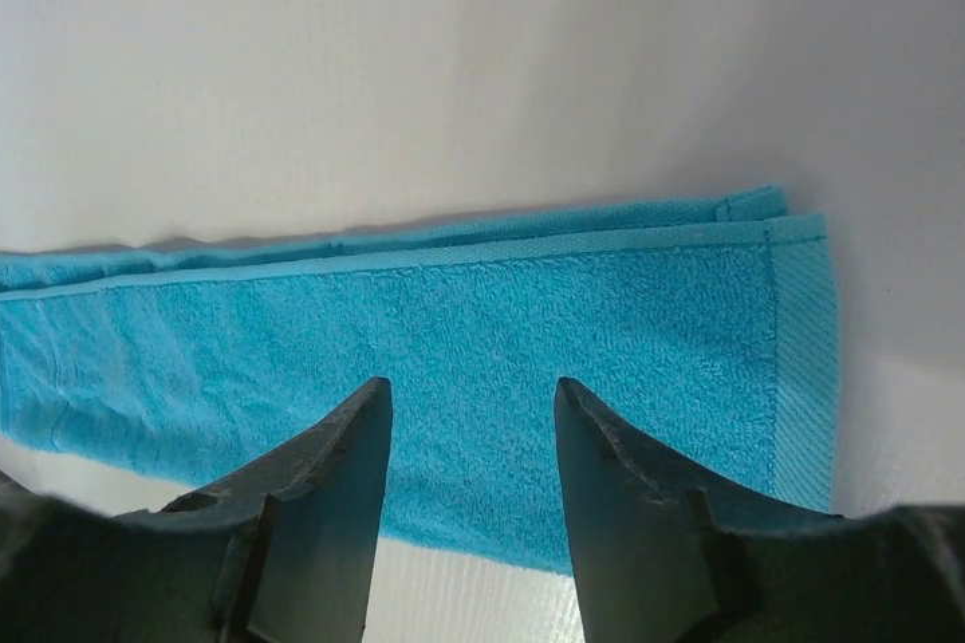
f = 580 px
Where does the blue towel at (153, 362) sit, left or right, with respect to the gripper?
I'm going with left.
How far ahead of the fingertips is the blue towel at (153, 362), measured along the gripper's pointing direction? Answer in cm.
Approximately 8.6 centimeters.
